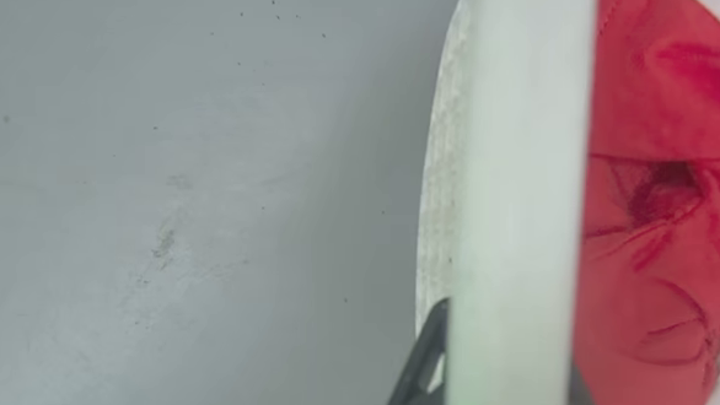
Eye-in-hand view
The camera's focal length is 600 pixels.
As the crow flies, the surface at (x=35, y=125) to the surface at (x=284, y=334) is 19.8 centimeters.
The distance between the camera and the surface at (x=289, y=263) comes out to 42.7 centimeters.
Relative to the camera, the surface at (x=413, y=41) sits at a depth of 42.1 centimeters.
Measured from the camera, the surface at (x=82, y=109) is 42.7 centimeters away.
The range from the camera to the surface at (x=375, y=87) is 42.4 centimeters.
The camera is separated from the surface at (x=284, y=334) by 43.0 centimeters.
